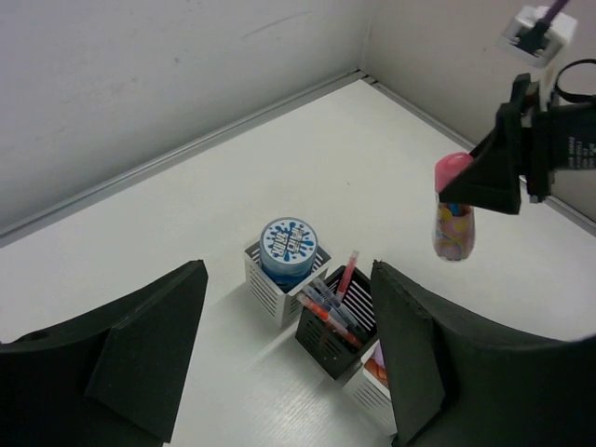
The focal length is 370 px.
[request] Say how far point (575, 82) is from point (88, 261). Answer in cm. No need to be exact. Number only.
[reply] 86
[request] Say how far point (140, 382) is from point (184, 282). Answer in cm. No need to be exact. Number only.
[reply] 4
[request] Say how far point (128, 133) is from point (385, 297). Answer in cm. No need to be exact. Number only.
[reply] 61
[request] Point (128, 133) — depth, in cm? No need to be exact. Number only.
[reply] 61
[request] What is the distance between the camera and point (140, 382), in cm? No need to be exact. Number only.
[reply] 9
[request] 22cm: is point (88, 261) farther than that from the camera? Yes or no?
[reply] Yes
